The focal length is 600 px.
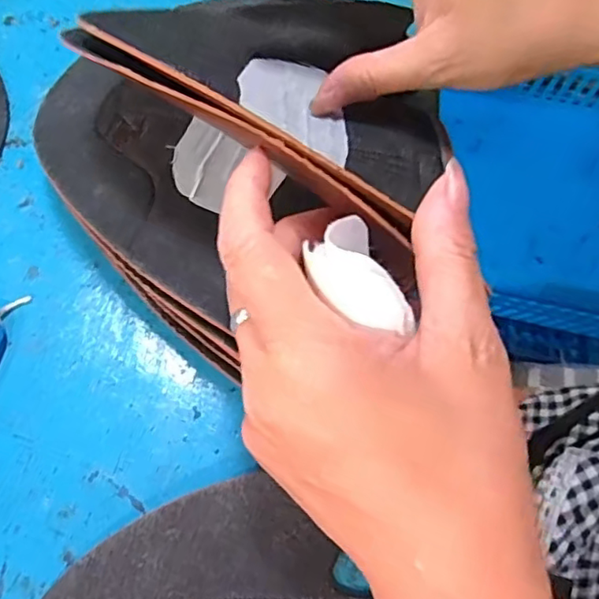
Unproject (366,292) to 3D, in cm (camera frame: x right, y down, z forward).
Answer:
(1.7, -0.2, 17.1)

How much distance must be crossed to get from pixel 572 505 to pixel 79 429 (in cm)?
27.2

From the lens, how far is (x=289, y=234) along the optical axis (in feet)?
0.695

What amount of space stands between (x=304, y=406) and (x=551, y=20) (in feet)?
0.682

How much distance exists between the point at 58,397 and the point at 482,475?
19.1cm

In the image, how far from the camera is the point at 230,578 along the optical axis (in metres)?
0.253

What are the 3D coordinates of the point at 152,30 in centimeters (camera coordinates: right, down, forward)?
(-6.7, -11.9, 25.9)

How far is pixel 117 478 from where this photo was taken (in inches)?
10.32

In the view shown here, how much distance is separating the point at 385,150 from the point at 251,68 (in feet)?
0.243

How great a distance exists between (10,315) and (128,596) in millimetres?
141

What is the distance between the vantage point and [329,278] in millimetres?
170

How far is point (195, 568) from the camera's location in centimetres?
25.0

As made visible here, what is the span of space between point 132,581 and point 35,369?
106 mm

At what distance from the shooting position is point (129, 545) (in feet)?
0.806

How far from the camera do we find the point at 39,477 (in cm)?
25.7

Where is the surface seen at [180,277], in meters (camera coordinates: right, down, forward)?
(-0.050, -0.009, 0.240)

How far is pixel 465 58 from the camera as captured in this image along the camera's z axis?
26.6cm

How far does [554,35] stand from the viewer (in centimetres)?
27.2
